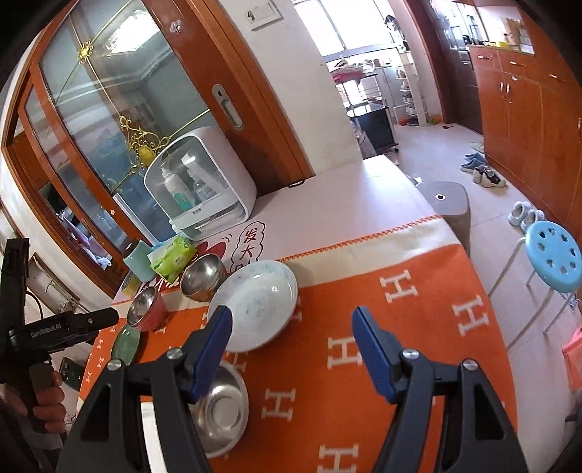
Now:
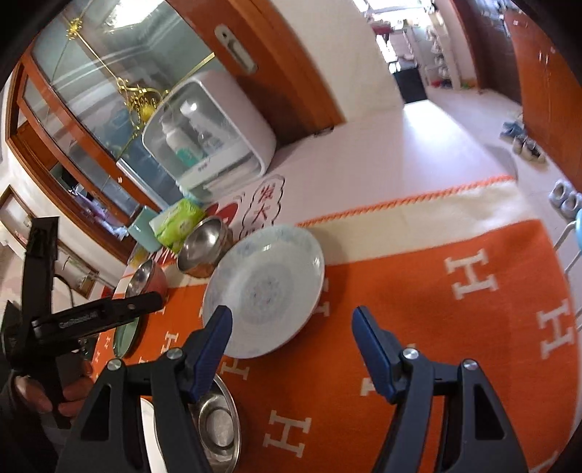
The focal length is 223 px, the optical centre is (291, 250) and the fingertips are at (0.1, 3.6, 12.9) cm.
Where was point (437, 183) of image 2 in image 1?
[379, 225]
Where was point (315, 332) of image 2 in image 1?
[293, 332]
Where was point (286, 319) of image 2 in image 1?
[271, 325]
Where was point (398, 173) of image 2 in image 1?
[351, 218]
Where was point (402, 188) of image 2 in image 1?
[353, 231]
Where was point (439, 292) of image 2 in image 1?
[376, 299]
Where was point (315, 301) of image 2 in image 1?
[291, 312]
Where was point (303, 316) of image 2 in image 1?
[283, 322]
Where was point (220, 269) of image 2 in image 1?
[219, 293]
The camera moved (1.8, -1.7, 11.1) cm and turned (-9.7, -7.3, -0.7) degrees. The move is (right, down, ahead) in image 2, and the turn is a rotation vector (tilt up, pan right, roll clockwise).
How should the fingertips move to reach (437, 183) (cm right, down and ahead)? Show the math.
In image 1: (379, 225)
Lens distortion: too large to triangulate
Depth ≈ 23.2 cm
Right of the camera ≈ 18.8 cm
Down from the camera ≈ -8.6 cm
From the fingertips = (right, down, depth) − fingertips = (18.8, -8.6, 23.2) − (0.1, 3.6, 12.9) = (18.7, -12.2, 10.3) cm
Is that point where the fingertips would close? no
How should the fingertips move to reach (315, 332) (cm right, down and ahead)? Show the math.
In image 1: (293, 332)
Lens distortion: small
Without the rotation = (293, 332) rotated by (9.7, 7.3, 0.7) degrees = (320, 292)
Shift in y = 292 − 332 = -40 px
Pixels from centre = 292 − 250 = 42 px
Depth = (focal length × move down − pixels from centre × move ahead) / shift = (223 × (-1.7) − 42 × 11.1) / (-40) = (-379.1 − 466.2) / (-40) = -845.3 / (-40) = 21.1 cm
Right of the camera ≈ 2.4 cm
Down from the camera ≈ 8.2 cm
From the fingertips = (right, down, depth) − fingertips = (2.4, 8.2, 21.1) − (0.1, 3.6, 12.9) = (2.3, 4.6, 8.2) cm
Is that point where the fingertips would close? no
